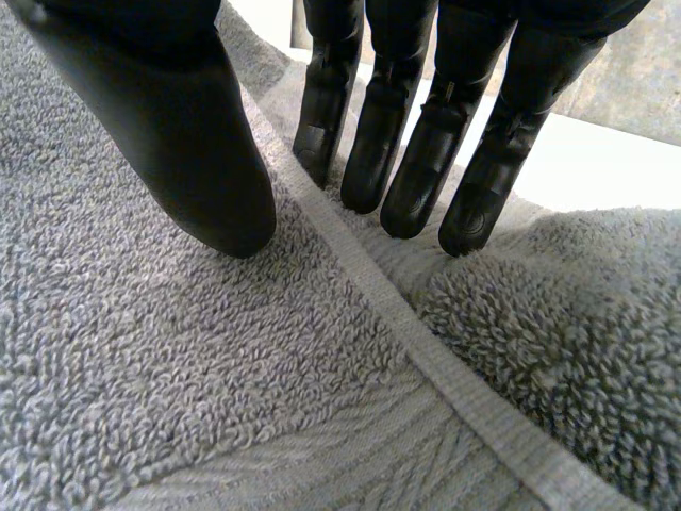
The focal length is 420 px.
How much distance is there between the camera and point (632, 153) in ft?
1.518

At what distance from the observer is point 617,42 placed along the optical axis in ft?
1.668

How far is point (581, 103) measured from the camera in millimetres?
554

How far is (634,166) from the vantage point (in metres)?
0.426

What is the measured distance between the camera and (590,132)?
520mm

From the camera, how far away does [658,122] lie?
1.656 ft

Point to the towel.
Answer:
[159,374]

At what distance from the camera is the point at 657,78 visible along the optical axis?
49.3 cm

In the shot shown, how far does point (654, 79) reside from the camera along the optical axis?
1.621 feet
